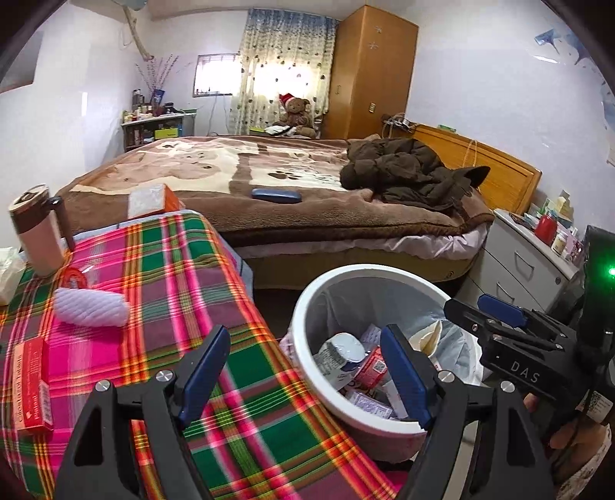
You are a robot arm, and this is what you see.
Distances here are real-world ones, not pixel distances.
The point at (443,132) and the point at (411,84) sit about 759 mm from each other.
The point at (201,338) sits 203 mm from the camera.
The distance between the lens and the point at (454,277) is 786 mm.
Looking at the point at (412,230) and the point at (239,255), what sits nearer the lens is the point at (239,255).
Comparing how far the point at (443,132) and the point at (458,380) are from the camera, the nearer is the point at (458,380).
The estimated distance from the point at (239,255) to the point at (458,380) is 536 mm.
